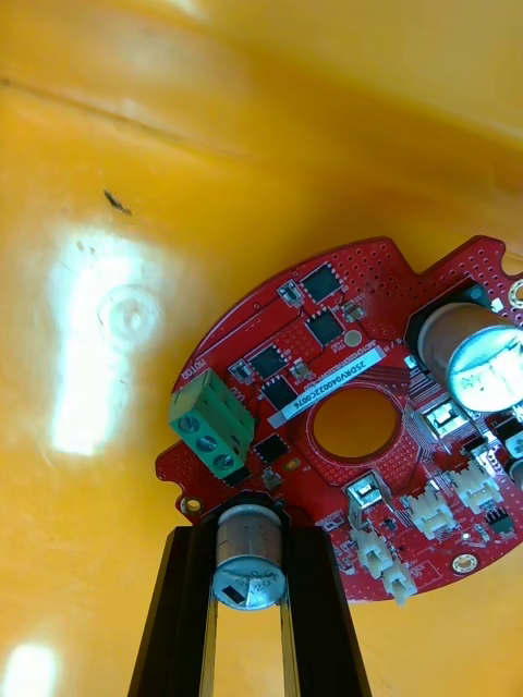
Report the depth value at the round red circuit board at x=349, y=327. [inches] 3.8 in
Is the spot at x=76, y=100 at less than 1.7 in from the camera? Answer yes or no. no
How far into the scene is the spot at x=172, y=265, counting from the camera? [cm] 11.2 cm
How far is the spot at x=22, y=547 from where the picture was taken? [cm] 13.4 cm
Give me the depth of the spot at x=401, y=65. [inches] 3.9 in
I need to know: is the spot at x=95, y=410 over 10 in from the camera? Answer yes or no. no
